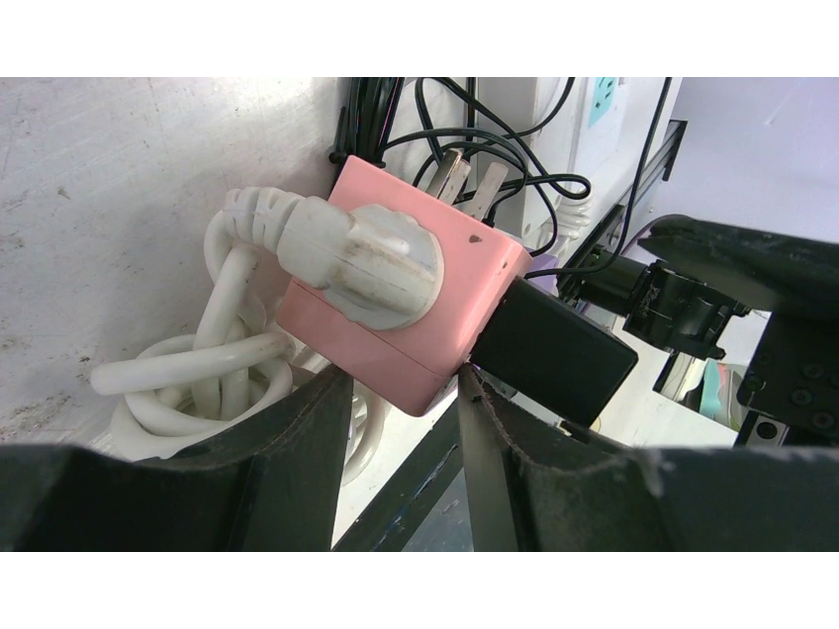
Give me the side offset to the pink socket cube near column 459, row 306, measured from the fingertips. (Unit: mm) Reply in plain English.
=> About 17 millimeters right.
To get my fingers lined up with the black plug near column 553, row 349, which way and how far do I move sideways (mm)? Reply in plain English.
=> Estimate: 48 millimeters right.
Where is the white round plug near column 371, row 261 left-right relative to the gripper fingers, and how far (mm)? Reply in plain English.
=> About 6 millimeters left.
